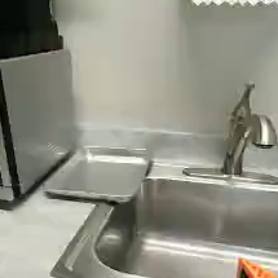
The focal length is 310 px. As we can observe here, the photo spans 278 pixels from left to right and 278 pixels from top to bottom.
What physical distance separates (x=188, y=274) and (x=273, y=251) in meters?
0.242

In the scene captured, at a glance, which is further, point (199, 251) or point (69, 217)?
point (199, 251)

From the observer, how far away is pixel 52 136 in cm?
82.7

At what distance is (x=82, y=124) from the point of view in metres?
1.018

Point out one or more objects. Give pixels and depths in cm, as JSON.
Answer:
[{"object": "microwave", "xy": [38, 119], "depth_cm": 74.4}]

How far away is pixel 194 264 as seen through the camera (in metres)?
0.809

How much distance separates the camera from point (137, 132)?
982 mm

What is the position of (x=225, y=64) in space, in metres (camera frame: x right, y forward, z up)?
(0.229, 0.899, 0.193)

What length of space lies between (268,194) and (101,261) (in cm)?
48.6

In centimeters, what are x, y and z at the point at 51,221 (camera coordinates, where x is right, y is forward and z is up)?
(-18.9, 63.1, -17.8)

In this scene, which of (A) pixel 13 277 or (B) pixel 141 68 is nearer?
(A) pixel 13 277

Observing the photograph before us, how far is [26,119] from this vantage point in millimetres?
695

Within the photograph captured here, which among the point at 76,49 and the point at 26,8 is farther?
the point at 76,49

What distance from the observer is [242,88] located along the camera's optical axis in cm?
90.9

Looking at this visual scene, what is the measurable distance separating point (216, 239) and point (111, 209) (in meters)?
0.351

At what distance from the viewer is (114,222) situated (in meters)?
0.675

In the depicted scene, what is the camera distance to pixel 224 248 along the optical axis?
84.2 centimetres

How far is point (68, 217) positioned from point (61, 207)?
1.91 inches
